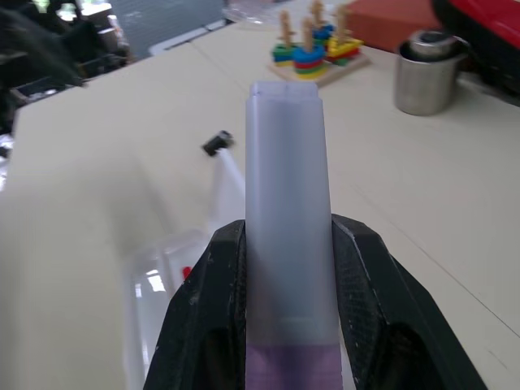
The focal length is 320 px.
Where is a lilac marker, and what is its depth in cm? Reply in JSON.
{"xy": [293, 353], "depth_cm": 8.1}
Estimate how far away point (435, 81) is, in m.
0.356
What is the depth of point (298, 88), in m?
0.103
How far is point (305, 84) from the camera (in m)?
0.104
